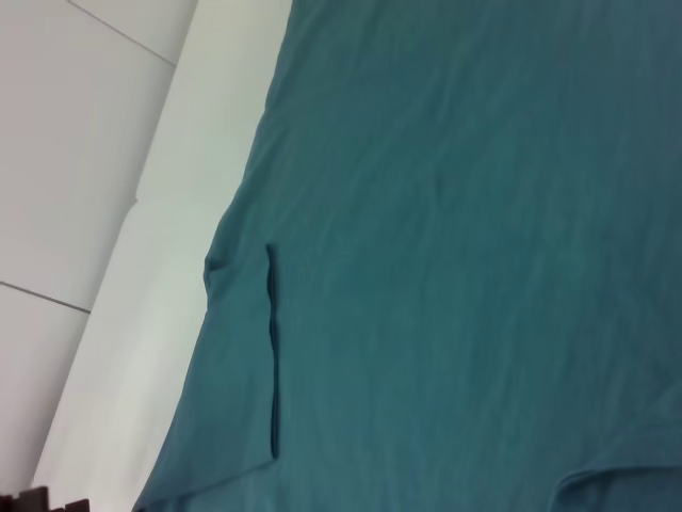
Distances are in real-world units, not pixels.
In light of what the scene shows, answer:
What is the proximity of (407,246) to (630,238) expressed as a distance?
0.150m

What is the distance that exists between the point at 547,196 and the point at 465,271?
2.46 inches

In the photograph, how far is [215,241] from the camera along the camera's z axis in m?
0.605

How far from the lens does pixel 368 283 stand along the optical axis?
1.445 ft

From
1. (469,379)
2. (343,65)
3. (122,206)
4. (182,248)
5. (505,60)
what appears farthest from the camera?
(122,206)

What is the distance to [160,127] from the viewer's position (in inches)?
35.59

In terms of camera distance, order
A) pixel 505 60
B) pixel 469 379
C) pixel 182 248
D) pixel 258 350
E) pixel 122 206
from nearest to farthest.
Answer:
pixel 469 379, pixel 505 60, pixel 258 350, pixel 182 248, pixel 122 206

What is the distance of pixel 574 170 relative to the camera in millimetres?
346

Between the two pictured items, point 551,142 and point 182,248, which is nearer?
point 551,142

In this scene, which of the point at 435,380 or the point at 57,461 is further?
the point at 57,461

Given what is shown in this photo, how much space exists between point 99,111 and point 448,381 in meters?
0.704

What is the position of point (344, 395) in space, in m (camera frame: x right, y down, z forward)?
(-0.002, 0.088, 0.417)

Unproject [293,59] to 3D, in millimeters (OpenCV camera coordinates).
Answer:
(-54, -200, 650)

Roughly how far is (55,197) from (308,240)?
47.4 cm

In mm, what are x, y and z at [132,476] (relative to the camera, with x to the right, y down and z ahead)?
(-194, 196, 589)

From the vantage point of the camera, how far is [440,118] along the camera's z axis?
17.63 inches

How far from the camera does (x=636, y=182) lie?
1.037 feet

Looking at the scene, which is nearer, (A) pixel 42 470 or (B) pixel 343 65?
(B) pixel 343 65

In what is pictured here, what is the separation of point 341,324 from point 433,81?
0.188 meters

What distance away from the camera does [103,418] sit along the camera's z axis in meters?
0.685

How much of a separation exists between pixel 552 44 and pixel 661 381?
0.718 feet

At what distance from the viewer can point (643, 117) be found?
1.074ft

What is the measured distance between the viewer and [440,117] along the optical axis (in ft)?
1.471
